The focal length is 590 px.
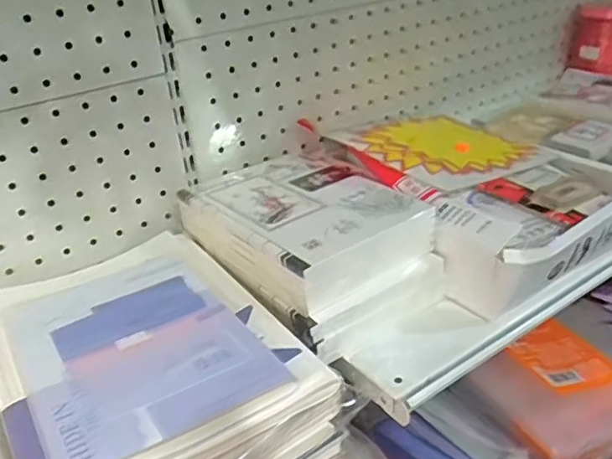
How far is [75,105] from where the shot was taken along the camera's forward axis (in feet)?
1.611

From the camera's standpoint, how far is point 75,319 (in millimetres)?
431

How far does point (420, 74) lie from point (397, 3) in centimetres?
9.6

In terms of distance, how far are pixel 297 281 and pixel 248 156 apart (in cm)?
22.5

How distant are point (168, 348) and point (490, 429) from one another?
0.375 m

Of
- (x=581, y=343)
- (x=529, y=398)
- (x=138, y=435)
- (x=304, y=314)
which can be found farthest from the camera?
(x=581, y=343)

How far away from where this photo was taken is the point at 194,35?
0.535 m

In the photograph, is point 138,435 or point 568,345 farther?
point 568,345

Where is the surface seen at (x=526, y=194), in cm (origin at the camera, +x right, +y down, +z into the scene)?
(19.7, -3.1, 52.6)

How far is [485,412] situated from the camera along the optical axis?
0.618 m

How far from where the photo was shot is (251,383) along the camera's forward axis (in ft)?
1.198

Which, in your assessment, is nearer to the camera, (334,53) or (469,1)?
(334,53)

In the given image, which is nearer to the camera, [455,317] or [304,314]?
[304,314]

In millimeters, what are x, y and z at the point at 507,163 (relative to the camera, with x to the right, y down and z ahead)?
(203, -66, 593)

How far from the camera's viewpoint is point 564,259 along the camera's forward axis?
18.86 inches

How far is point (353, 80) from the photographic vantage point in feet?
2.148

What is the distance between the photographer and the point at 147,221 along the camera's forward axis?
574 mm

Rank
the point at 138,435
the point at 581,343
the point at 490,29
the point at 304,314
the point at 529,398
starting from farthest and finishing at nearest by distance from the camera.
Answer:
the point at 490,29, the point at 581,343, the point at 529,398, the point at 304,314, the point at 138,435

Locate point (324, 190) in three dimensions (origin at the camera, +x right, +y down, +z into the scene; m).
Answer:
(0.017, -0.034, 0.518)

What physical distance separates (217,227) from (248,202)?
0.035 meters

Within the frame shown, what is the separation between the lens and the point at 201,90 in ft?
1.833

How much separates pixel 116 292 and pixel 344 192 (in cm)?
20.9

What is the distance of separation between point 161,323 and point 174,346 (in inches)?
1.13
